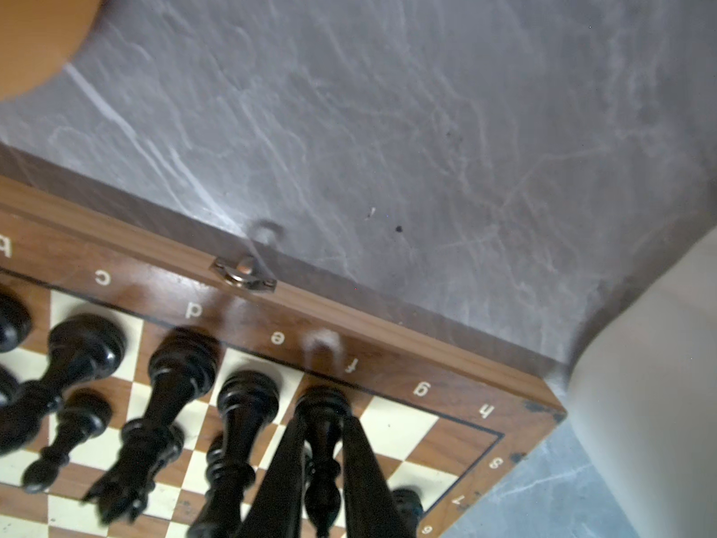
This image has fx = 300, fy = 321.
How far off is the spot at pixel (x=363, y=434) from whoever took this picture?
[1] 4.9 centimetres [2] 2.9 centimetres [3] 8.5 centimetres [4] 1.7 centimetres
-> 3
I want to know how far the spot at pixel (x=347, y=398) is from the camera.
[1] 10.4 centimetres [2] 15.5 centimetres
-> 1
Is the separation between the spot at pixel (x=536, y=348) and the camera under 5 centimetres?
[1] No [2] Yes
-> 1
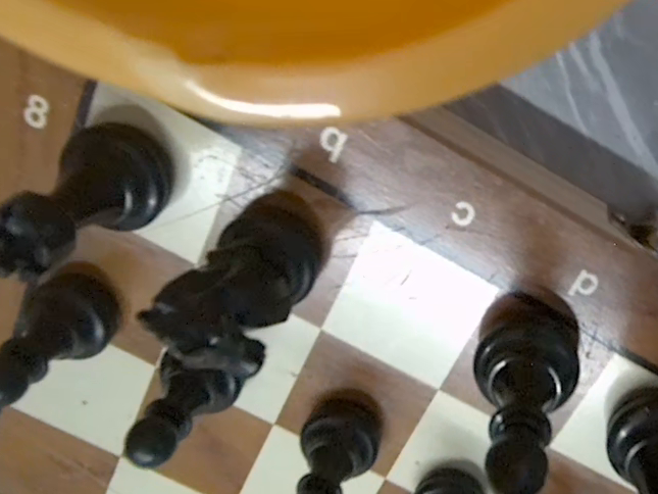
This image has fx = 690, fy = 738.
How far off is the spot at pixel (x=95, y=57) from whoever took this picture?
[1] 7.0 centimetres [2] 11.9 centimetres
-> 1
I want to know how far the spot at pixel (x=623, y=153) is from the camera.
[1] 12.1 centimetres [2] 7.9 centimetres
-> 1
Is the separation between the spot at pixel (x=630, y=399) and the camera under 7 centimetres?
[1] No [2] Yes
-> 1
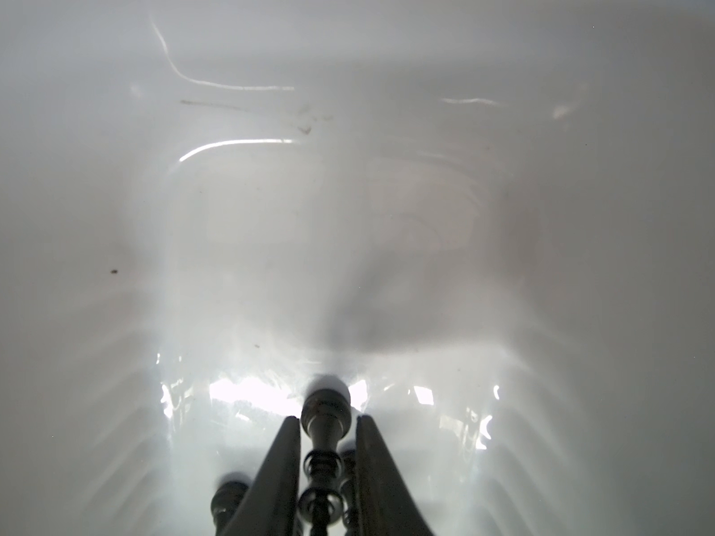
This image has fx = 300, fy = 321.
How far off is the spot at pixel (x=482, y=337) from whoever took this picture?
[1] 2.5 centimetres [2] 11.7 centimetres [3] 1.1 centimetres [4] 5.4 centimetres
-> 2
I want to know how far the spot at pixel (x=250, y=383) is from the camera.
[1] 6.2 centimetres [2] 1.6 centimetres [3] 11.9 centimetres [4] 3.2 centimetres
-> 3
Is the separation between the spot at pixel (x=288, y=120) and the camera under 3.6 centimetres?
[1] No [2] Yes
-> 1
